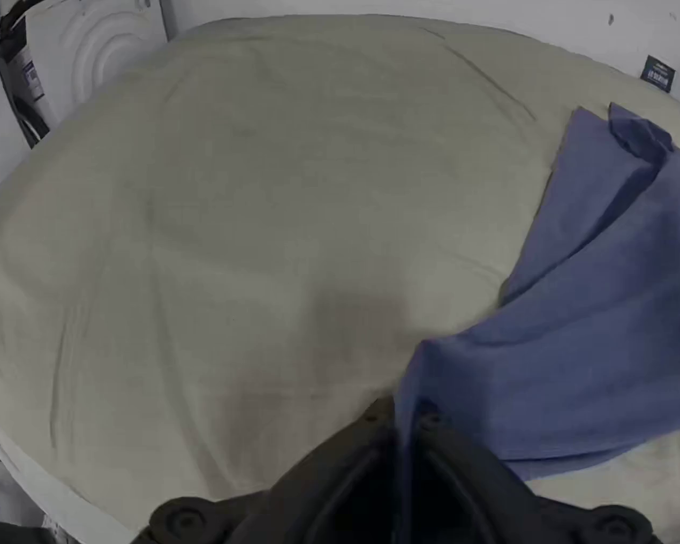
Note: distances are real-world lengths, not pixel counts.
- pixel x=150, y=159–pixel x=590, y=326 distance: 373 mm.
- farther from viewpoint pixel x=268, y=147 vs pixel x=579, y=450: Pixel x=268, y=147.
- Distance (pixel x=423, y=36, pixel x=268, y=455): 662 mm.
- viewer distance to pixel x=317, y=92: 287 mm.
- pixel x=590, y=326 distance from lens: 132 mm.
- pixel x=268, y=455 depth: 117 mm.
